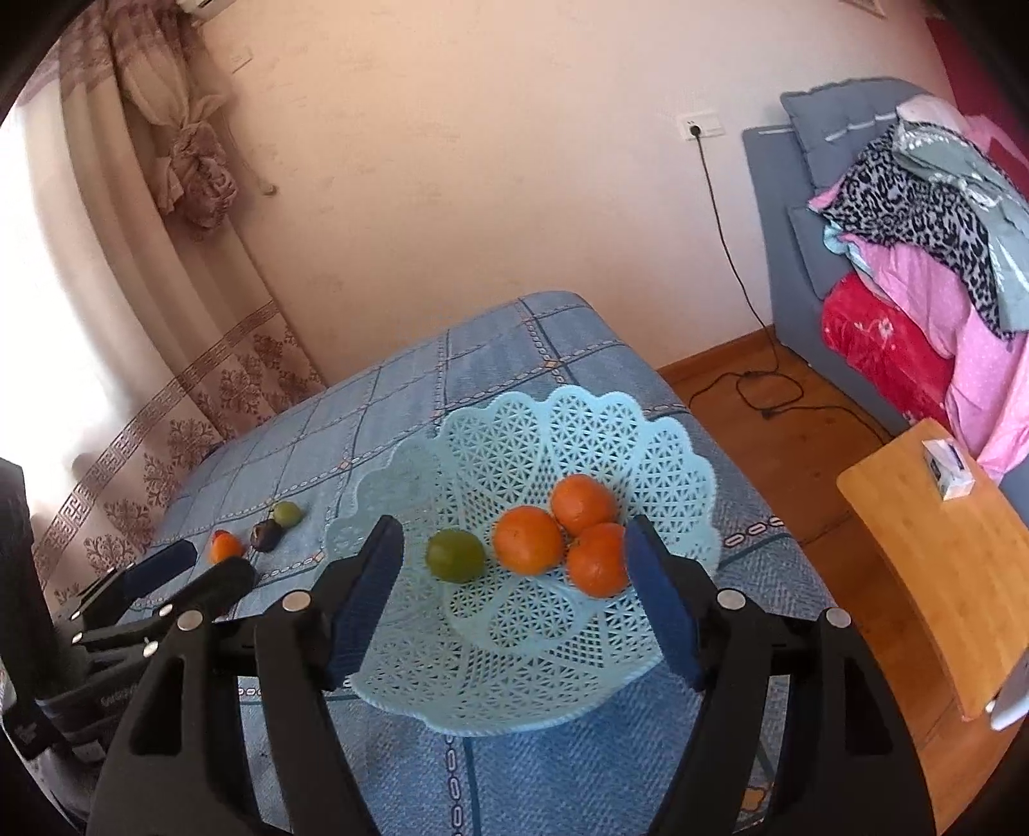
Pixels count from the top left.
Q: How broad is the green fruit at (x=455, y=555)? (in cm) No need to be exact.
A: Maybe 3 cm.
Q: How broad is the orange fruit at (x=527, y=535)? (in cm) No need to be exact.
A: Maybe 4 cm.
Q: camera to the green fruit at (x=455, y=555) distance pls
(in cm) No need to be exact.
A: Somewhere near 21 cm.
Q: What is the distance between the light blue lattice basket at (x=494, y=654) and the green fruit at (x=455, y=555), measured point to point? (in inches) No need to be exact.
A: Somewhere around 2 in.
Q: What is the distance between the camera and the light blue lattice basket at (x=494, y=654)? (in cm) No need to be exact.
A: Looks like 18 cm.
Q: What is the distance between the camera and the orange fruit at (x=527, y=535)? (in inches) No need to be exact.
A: I'd say 8 in.
